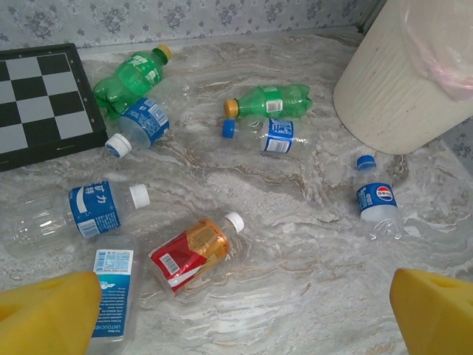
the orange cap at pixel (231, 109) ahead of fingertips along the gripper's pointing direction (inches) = 17
